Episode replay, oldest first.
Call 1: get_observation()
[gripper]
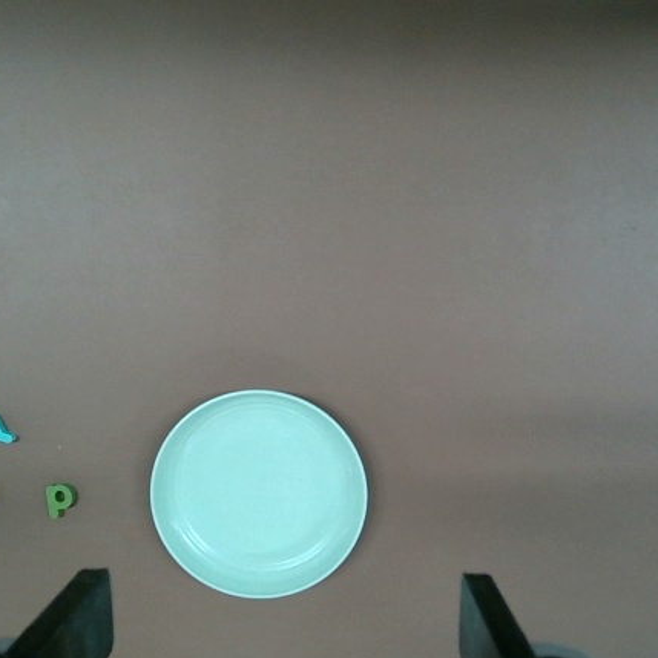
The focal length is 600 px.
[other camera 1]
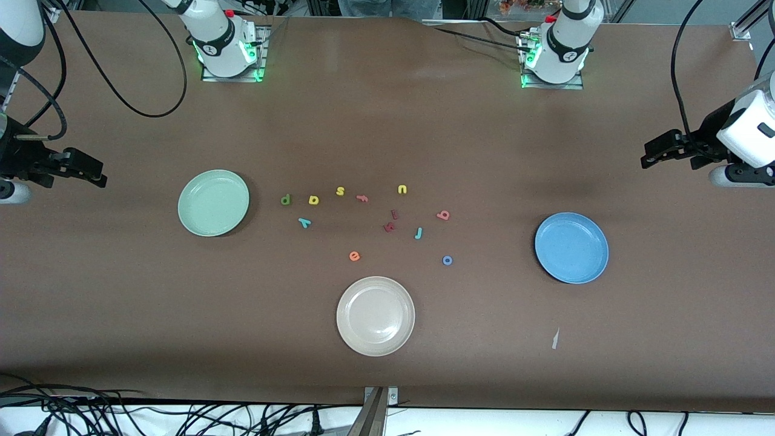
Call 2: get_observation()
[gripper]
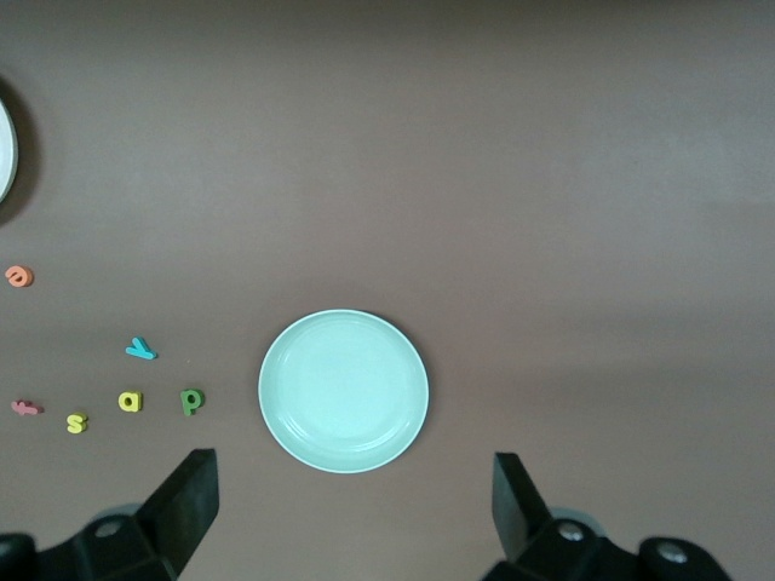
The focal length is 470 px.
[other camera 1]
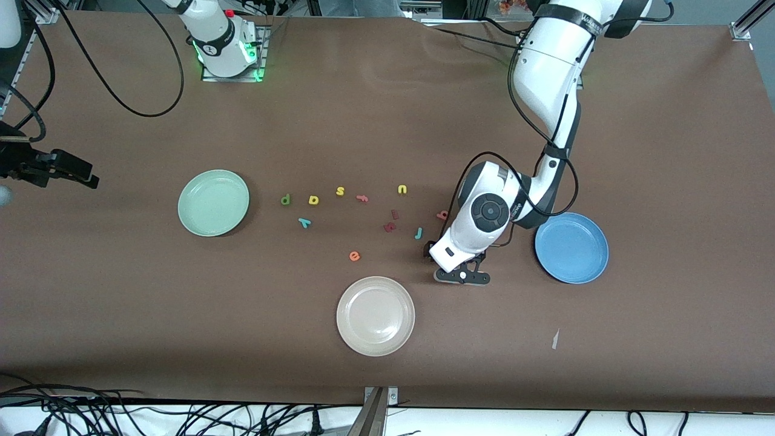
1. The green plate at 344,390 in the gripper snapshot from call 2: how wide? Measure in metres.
0.200
